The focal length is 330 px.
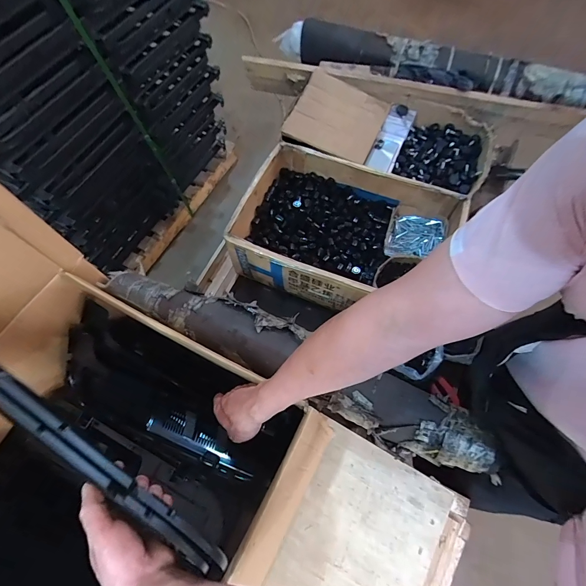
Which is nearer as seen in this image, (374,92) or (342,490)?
(342,490)

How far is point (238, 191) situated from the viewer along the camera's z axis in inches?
78.72

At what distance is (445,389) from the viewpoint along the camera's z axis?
2.643ft

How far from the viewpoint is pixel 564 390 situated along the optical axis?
0.33 meters

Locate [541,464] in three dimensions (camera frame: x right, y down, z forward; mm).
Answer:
(278, 193, 371)

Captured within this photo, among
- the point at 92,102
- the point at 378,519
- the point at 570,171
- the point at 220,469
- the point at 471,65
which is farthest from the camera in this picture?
the point at 92,102

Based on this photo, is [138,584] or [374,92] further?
[374,92]

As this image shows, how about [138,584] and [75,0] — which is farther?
[75,0]

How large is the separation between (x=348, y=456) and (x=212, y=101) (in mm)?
1861

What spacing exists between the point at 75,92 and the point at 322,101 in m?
0.81

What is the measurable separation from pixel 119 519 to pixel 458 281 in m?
0.45

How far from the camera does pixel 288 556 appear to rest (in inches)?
26.41

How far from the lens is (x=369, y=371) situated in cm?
39.9

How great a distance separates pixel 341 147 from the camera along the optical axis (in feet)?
3.61

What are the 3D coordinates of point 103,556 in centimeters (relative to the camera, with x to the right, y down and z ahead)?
(-20.5, 28.6, 35.9)

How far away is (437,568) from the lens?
0.67 metres

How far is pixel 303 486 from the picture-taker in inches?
28.19

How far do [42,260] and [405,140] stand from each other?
39.48 inches

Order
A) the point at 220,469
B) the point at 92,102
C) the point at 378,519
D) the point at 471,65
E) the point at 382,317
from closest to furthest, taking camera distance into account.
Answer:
the point at 382,317, the point at 220,469, the point at 378,519, the point at 471,65, the point at 92,102

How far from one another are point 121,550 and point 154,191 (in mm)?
1546

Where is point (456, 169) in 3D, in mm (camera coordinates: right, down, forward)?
(478, -361, 968)

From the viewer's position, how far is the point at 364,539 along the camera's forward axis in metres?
0.69

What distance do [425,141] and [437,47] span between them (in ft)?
0.85
